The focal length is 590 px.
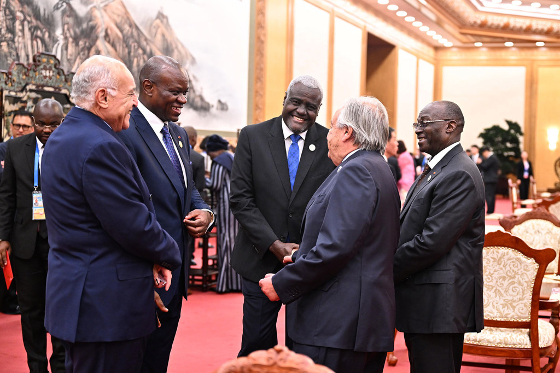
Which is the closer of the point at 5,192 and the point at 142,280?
the point at 142,280

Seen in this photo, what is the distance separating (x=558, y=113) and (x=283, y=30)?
549 inches

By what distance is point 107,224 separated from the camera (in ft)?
6.73

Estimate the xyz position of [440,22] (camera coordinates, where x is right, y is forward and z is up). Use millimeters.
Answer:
(4909, 17969, 5009)

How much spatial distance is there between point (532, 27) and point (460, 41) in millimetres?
2526

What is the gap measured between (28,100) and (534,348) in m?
5.87

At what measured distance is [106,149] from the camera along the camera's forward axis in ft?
6.75

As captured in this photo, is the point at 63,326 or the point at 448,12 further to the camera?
the point at 448,12

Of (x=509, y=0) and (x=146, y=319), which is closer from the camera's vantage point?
(x=146, y=319)

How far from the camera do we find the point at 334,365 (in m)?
2.21

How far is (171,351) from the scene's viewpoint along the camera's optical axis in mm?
4566

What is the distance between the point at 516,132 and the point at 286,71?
12062 millimetres

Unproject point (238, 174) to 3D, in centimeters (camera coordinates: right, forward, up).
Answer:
(-21, 306, 6)

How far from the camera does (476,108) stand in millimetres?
22859

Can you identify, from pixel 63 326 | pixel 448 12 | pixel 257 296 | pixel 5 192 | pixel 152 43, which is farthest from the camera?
pixel 448 12

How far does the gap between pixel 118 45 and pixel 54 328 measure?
25.0ft

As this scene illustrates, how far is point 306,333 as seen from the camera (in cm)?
224

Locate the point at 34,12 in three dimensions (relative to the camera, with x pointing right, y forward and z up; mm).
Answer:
(-3169, 7574, 2238)

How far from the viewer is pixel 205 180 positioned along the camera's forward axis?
23.7 ft

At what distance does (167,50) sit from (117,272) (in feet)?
27.5

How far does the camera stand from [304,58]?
1360cm

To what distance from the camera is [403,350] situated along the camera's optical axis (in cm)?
487

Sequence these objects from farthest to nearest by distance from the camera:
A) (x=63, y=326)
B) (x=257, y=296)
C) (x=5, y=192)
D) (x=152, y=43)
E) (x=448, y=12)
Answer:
(x=448, y=12), (x=152, y=43), (x=5, y=192), (x=257, y=296), (x=63, y=326)
